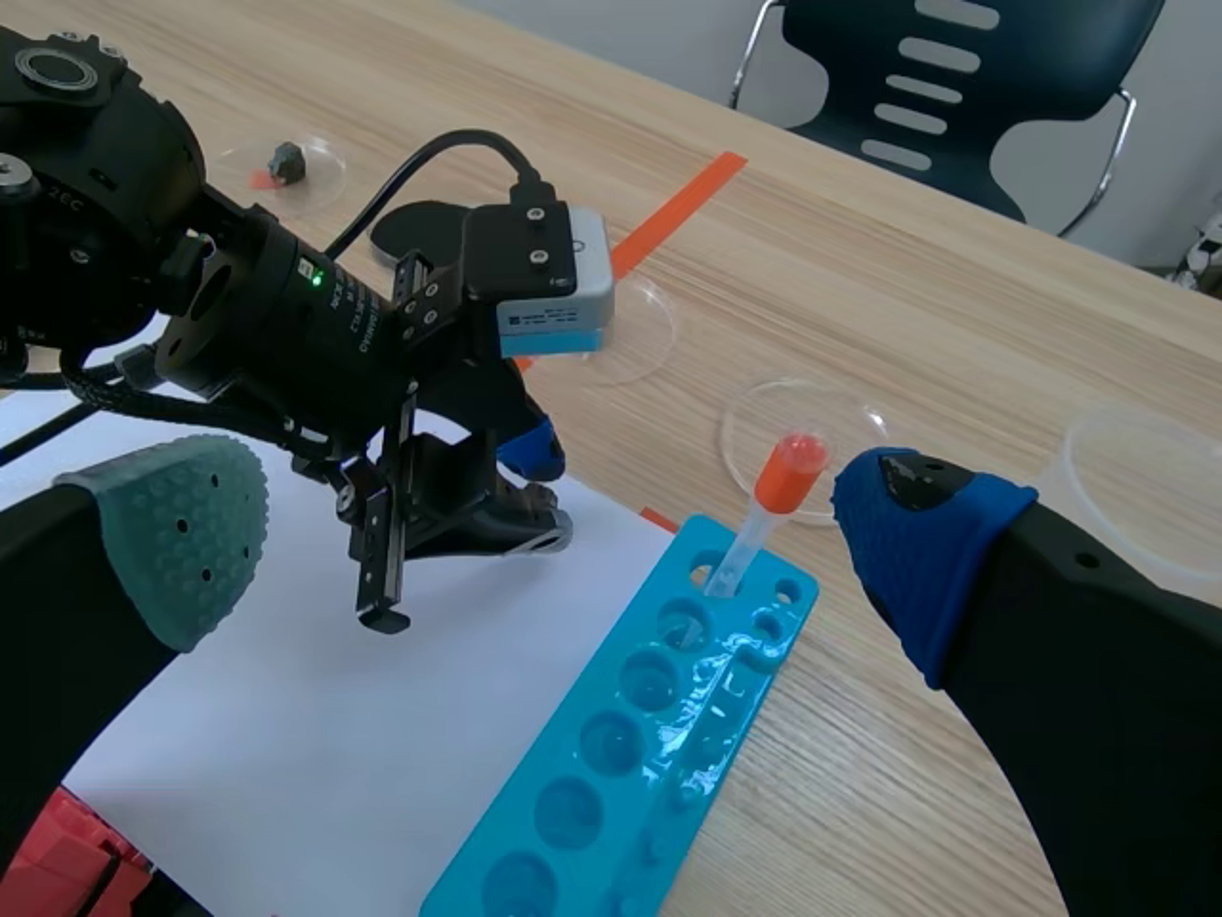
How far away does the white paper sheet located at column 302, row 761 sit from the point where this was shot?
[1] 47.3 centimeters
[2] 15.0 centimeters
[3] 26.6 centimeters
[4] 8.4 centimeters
3
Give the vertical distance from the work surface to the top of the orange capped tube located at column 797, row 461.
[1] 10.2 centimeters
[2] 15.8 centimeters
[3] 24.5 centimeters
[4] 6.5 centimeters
2
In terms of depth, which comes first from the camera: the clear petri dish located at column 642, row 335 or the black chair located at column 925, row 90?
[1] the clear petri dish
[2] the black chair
1
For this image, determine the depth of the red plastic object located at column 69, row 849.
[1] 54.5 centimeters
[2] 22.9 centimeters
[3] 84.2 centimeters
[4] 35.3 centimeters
2
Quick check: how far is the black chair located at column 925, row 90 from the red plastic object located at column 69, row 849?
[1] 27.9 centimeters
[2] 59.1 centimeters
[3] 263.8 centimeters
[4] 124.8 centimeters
4
